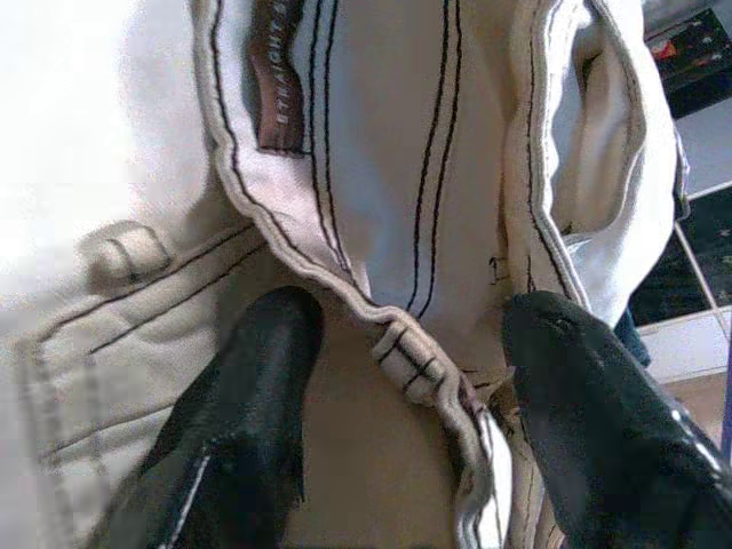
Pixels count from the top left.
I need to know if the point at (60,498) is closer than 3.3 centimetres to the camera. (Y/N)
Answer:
N
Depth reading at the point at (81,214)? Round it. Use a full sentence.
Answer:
From the viewpoint of this photo, the point at (81,214) is 9 centimetres away.
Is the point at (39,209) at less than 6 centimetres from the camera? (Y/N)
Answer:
N
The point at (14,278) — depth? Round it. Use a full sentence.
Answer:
The distance from the camera to the point at (14,278) comes out to 8 centimetres.
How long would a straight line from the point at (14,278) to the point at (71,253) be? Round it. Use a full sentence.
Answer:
Between the point at (14,278) and the point at (71,253), the distance is 1 centimetre.
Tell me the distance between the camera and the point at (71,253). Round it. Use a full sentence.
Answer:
The scene depth at the point at (71,253) is 8 centimetres.
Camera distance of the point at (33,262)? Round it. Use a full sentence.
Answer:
Looking through the camera, the point at (33,262) is about 8 centimetres away.
